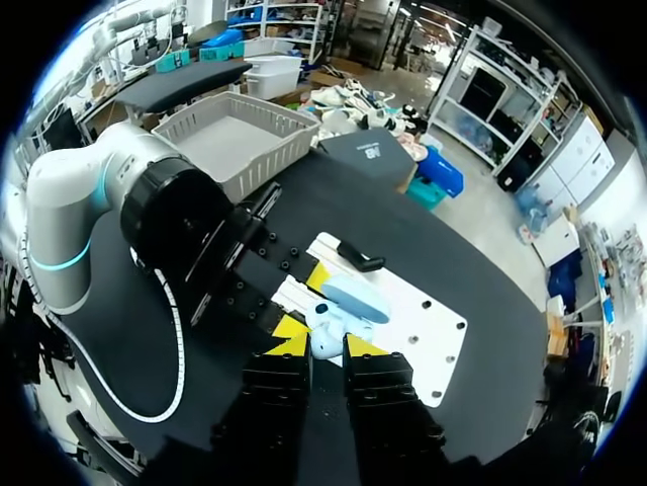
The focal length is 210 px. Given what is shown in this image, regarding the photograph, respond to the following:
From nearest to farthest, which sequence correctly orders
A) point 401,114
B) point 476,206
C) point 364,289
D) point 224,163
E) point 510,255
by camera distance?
point 364,289
point 224,163
point 401,114
point 510,255
point 476,206

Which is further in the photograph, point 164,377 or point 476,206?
point 476,206

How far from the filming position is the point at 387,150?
687 mm

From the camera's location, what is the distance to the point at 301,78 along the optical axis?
2160mm

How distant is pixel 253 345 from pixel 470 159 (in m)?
3.128

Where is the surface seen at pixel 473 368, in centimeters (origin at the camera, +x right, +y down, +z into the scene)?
(25.6, 20.0, 27.1)

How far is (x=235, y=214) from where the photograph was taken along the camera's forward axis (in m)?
0.149

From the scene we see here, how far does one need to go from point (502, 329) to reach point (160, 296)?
63.2cm

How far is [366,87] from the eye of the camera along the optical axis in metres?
2.616

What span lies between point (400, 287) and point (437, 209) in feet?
4.997

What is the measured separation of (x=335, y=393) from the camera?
0.236 meters

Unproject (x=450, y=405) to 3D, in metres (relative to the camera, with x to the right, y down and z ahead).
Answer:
(0.198, 0.245, 0.238)

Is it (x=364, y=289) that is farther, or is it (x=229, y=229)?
(x=229, y=229)

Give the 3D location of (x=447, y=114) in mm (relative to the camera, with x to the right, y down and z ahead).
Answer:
(1651, -1928, 2146)

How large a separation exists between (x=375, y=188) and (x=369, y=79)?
402.8 cm

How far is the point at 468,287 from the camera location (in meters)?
0.344

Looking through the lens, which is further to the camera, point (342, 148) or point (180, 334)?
point (342, 148)

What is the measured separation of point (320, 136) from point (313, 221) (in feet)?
2.133

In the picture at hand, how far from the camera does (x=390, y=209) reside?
395 mm

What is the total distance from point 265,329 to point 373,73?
5.019 metres

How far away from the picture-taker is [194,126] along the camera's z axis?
410 mm

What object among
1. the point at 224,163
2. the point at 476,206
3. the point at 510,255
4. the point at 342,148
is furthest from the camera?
the point at 476,206

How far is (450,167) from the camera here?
113.1cm
